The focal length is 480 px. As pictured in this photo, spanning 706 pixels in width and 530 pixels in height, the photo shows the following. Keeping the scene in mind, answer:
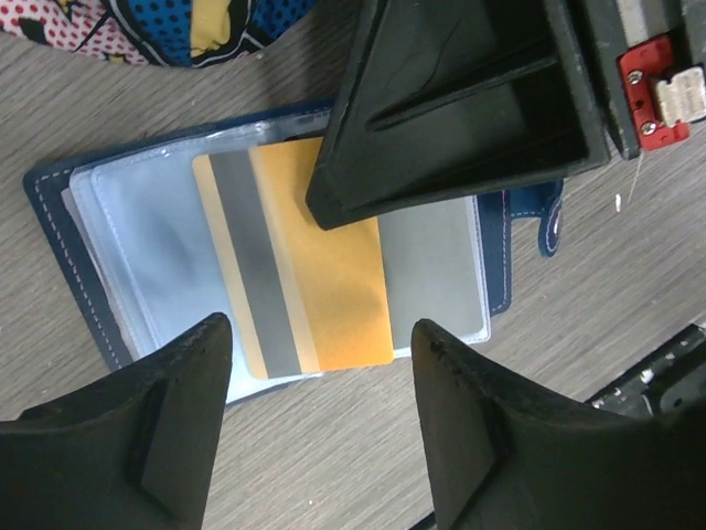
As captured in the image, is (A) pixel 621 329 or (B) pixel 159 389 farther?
(A) pixel 621 329

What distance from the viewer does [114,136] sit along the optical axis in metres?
0.139

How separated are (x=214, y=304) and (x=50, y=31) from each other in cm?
9.0

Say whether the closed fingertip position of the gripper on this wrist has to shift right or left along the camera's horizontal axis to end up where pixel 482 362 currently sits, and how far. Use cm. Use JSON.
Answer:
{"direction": "right", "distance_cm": 3.8}

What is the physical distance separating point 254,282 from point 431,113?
7.8 cm

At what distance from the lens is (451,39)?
0.106 m

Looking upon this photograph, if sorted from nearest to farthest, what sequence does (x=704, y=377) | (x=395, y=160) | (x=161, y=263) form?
(x=395, y=160), (x=161, y=263), (x=704, y=377)

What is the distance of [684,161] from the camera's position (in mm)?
218

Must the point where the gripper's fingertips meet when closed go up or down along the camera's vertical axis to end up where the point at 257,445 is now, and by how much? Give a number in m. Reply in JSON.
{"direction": "down", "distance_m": 0.058}

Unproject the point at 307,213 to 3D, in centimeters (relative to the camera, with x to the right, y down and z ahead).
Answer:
(-1.4, -1.6, 14.7)

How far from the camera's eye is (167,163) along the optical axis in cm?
13.5

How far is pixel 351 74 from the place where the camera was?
115mm

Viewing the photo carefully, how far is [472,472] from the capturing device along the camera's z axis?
8.7cm

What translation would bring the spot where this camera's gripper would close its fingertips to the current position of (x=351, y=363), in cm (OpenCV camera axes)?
(1.0, 1.6, 1.9)

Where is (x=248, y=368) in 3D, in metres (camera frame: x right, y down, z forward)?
(-0.038, 0.037, 0.170)

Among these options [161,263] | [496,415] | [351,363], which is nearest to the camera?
[496,415]

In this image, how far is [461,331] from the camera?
175 mm

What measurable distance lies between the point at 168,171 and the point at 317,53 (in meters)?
0.060

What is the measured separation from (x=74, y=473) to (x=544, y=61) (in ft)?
0.351

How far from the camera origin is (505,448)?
7.1 cm

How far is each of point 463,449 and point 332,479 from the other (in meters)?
0.147

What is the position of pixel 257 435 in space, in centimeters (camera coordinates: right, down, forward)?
(-4.0, 7.1, 19.7)

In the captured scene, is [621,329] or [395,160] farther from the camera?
[621,329]

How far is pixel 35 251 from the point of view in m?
0.143

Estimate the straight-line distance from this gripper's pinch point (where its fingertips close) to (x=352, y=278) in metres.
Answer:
0.019

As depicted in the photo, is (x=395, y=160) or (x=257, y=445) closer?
(x=395, y=160)

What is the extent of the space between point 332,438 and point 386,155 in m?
0.137
